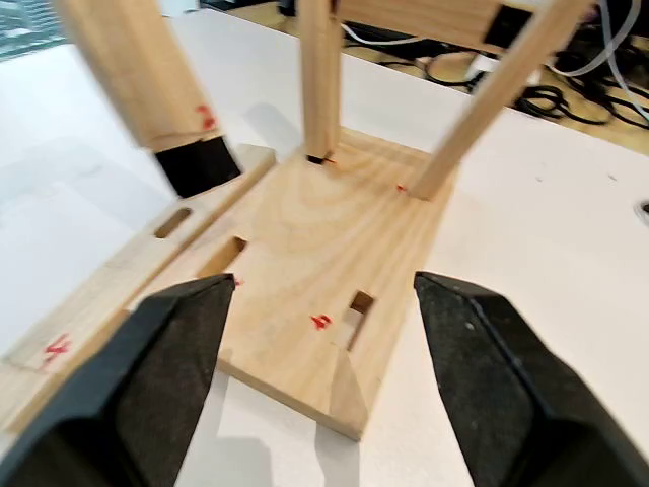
Prompt: How far off is pixel column 427, row 77 from whoever took this picture? Answer in a sentence.
Response: The camera is 45.1 centimeters from pixel column 427, row 77.

Prompt: Along the viewing direction, how far away is pixel column 317, row 145? Answer in a sentence.
Response: Its depth is about 24.5 centimeters.

Prompt: If I'm looking through this camera, how far away is pixel column 142, row 232? Tell me briefly.
Response: Close to 20.2 centimeters.

Prompt: Given pixel column 235, row 436 and pixel column 587, row 251, return the one closer to the camera. Tell me briefly.
Response: Going with pixel column 235, row 436.

Prompt: In the actual world, pixel column 305, row 335 is how far from pixel column 235, row 436? Answer in a sentence.
Response: I get 5.8 centimeters.

